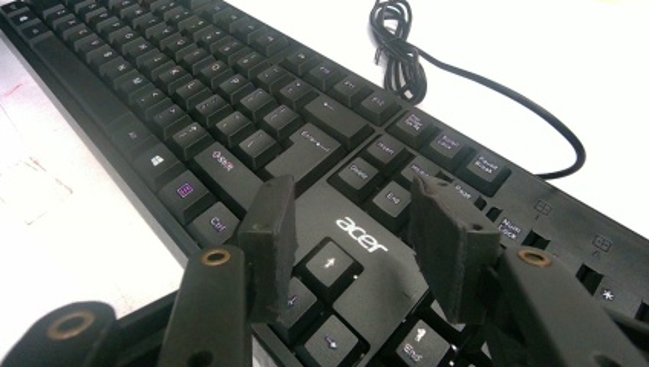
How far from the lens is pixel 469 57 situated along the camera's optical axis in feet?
0.759

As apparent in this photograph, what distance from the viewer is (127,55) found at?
0.203m

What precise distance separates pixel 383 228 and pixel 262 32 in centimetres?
15.1

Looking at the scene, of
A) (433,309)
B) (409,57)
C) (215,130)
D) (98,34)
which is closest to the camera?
(433,309)

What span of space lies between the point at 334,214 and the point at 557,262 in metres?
0.083

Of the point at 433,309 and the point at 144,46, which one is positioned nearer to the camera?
the point at 433,309

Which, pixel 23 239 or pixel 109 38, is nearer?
pixel 23 239

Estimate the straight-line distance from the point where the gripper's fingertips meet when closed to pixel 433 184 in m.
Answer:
0.031

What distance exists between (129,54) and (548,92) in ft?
0.859

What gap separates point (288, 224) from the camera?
0.086 meters

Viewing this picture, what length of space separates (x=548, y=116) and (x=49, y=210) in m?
0.228

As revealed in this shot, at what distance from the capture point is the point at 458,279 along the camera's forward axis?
7.3cm

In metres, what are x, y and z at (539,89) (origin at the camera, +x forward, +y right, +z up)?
(0.210, 0.137, 0.059)

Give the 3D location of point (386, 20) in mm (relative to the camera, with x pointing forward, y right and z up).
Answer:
(254, 48, 124)

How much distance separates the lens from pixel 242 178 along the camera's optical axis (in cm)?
14.5

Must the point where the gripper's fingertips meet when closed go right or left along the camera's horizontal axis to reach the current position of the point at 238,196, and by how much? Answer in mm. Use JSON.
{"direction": "left", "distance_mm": 45}

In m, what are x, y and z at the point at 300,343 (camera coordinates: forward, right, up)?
(0.108, -0.008, -0.052)

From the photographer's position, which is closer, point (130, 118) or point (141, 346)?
point (141, 346)

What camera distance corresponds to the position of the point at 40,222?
0.512 feet

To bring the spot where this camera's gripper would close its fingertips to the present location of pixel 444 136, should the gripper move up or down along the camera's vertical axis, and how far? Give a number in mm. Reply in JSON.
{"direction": "up", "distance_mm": 28}

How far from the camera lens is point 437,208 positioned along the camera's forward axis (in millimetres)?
81

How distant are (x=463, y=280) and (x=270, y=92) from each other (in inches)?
5.52

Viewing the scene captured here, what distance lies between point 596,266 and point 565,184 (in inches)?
2.32

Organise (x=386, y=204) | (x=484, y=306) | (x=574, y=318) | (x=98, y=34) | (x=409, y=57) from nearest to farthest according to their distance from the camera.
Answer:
(x=574, y=318) < (x=484, y=306) < (x=386, y=204) < (x=409, y=57) < (x=98, y=34)

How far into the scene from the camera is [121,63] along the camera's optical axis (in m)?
0.196

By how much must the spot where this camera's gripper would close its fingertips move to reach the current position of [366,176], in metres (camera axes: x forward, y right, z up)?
(0.030, 0.009, 0.009)

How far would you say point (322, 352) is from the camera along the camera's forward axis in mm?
105
